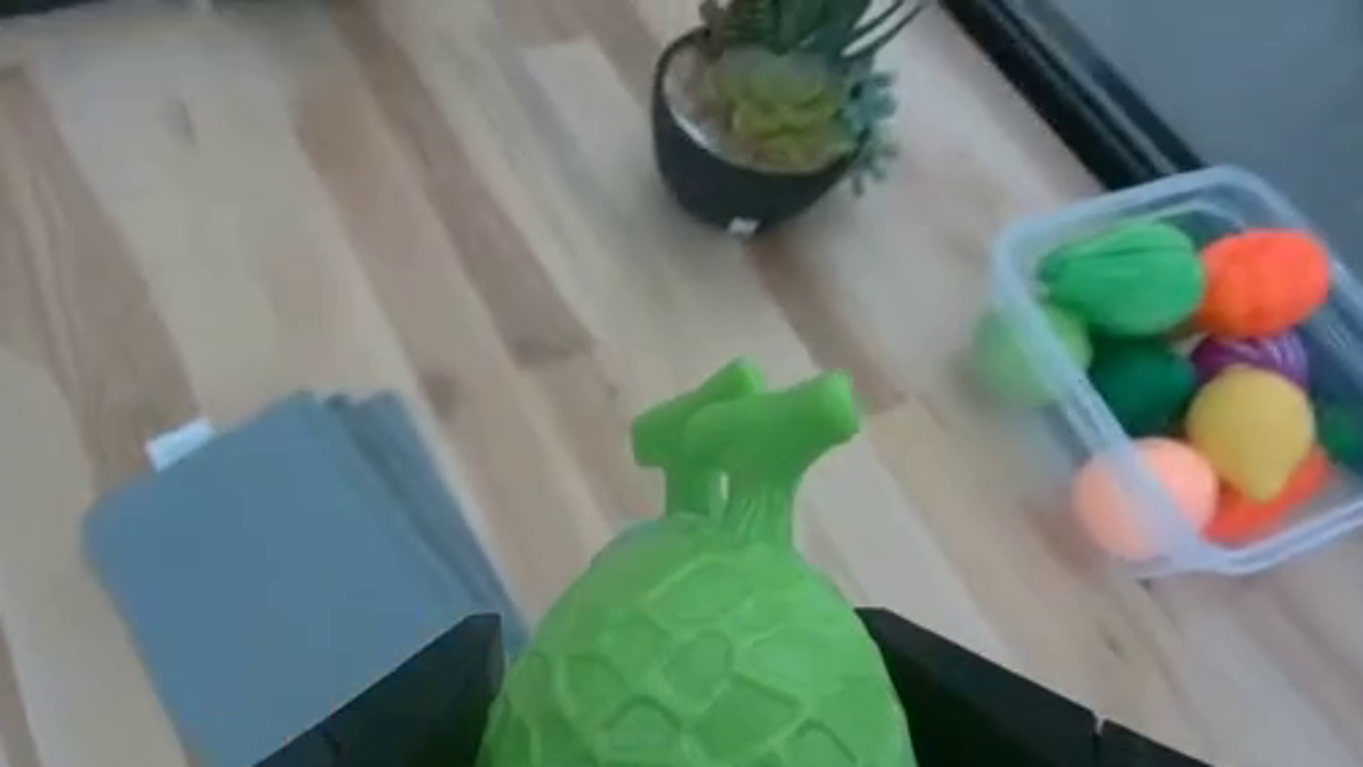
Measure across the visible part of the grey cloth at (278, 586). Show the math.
Real size ≈ 12.6 cm
Edges: (145, 655), (451, 498)
Apparent size = √((451 − 145)² + (655 − 498)²) = 344 px
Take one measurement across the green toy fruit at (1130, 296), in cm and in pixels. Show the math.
Real size ≈ 4.6 cm
Edges: (1107, 234), (1144, 333)
Apparent size = √((1144 − 1107)² + (333 − 234)²) = 106 px
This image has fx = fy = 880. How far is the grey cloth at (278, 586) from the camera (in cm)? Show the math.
Distance from the camera = focal length × real size ÷ apparent size = 880 × 12.6 ÷ 344 = 32.2 cm
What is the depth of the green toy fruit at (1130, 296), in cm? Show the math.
Distance from the camera = focal length × real size ÷ apparent size = 880 × 4.6 ÷ 106 = 38.2 cm
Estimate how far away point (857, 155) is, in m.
0.406
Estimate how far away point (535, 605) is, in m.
0.350
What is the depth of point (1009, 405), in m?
0.410
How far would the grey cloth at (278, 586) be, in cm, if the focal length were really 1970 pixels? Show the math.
Distance from the camera = focal length × real size ÷ apparent size = 1970 × 12.6 ÷ 344 = 72.2 cm
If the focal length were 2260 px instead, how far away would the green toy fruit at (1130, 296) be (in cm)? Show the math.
Distance from the camera = focal length × real size ÷ apparent size = 2260 × 4.6 ÷ 106 = 98.1 cm
